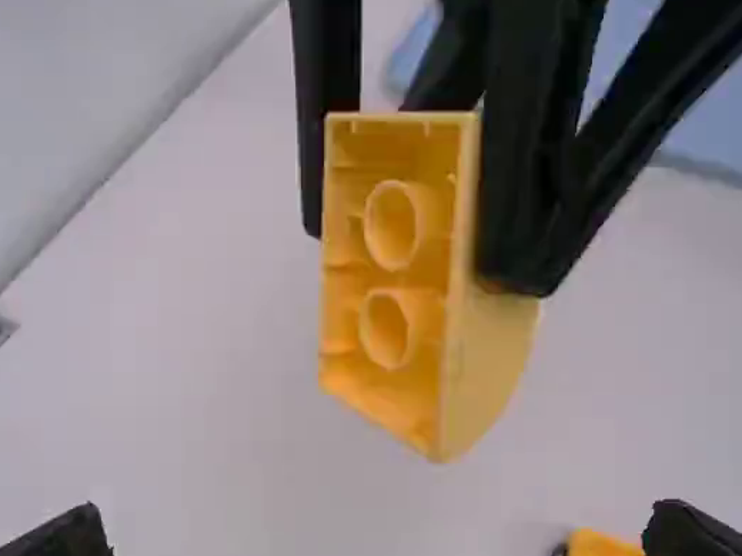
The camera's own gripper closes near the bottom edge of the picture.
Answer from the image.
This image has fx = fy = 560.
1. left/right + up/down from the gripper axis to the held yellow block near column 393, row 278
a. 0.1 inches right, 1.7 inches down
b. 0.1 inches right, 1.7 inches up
b. 0.1 inches right, 1.7 inches up
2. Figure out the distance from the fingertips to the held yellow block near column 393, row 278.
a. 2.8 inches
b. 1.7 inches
b. 1.7 inches
